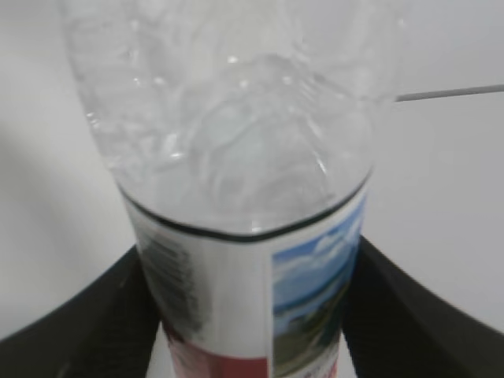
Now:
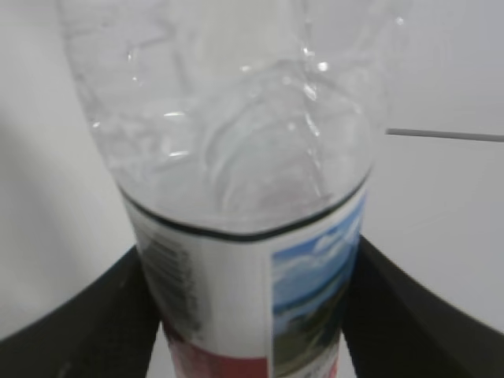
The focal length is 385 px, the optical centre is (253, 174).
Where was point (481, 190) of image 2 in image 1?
out of view
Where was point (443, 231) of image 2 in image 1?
[478, 197]
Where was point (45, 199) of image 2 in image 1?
[74, 220]
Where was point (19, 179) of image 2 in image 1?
[46, 205]
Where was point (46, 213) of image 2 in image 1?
[76, 234]
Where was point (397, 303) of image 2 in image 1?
on the gripper
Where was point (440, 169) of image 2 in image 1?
[466, 133]
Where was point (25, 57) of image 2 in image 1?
[33, 86]
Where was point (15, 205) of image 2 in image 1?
[46, 229]
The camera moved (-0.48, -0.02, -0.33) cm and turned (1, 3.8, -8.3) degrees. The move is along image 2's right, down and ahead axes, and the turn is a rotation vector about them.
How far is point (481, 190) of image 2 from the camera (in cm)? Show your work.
In image 1: out of view, so can't triangulate
Estimated depth ~ 34.3 cm
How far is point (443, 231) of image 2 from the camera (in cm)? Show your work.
In image 1: (478, 197)
Lens distortion: small
Corrected for the turn = (478, 197) rotated by (-1, -3.8, 8.3) degrees = (440, 232)
Shift in x = 440 - 443 = -3 px, too small to triangulate
Estimated depth ~ 32.2 cm
